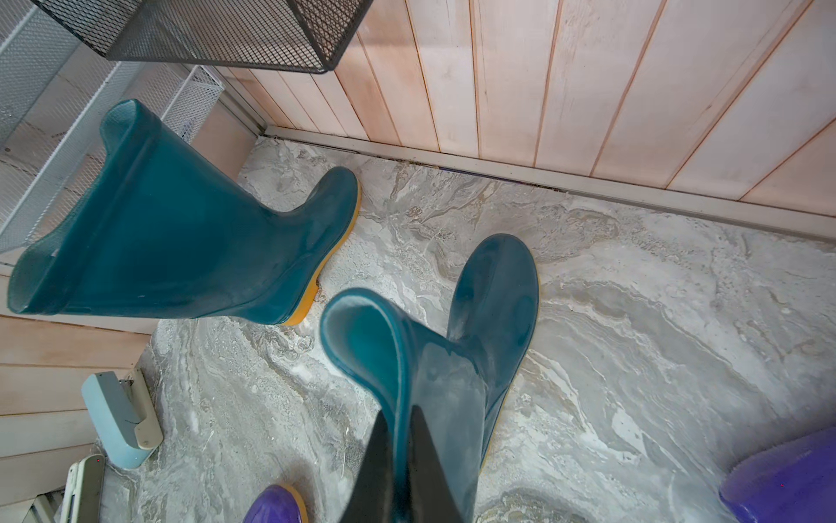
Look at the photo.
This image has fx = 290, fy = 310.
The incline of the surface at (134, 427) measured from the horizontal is 85 degrees.
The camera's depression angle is 65 degrees.
